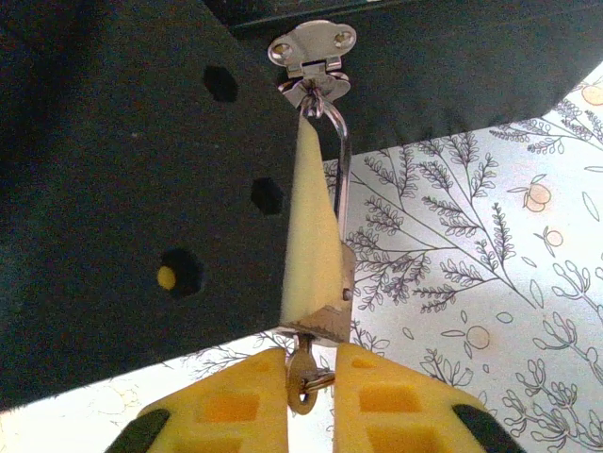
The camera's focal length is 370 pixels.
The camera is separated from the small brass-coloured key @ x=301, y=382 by 9 centimeters.
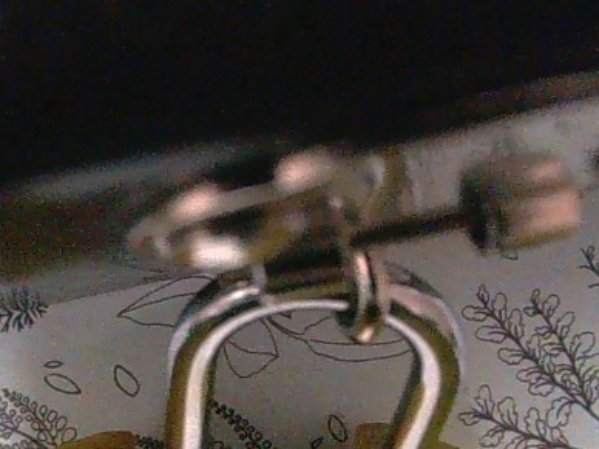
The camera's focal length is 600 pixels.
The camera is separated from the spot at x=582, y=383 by 10 centimeters.
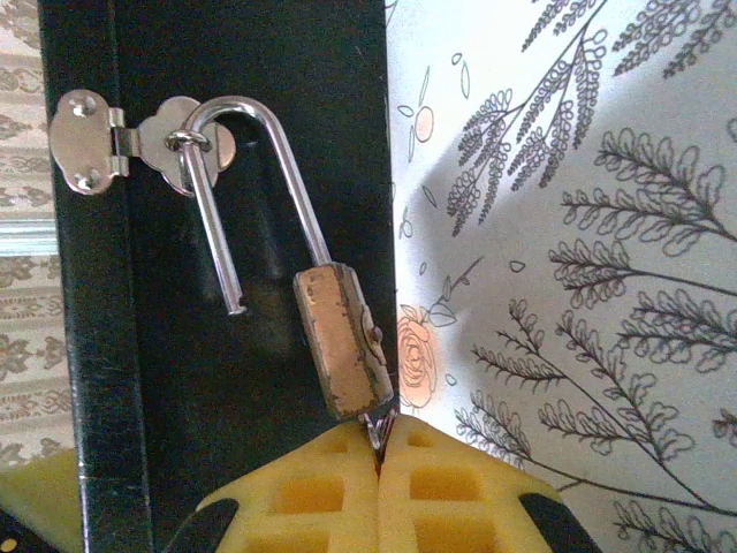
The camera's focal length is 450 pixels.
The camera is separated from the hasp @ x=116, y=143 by 10 centimeters.
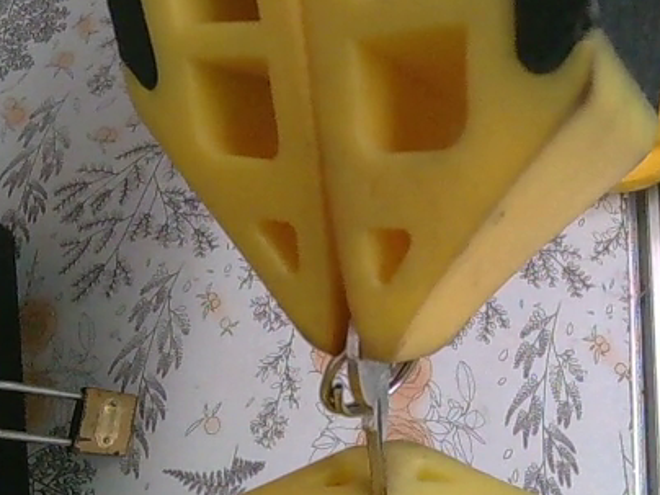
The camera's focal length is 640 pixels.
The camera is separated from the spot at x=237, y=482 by 31 centimeters.
